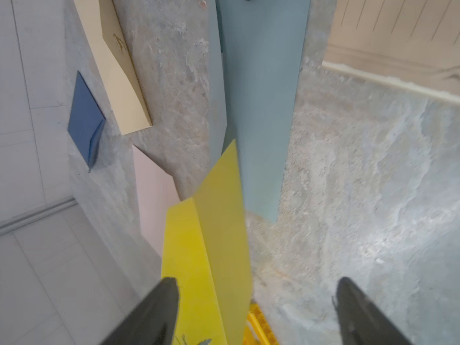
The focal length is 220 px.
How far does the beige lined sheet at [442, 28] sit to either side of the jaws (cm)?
Just about 11.9 centimeters to the right.
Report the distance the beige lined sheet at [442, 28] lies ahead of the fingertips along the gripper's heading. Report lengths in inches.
3.9 inches.
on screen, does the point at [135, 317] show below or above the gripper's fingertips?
In the frame, the point at [135, 317] is below the gripper's fingertips.
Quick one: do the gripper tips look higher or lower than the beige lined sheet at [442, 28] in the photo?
The gripper tips are lower in the photo.
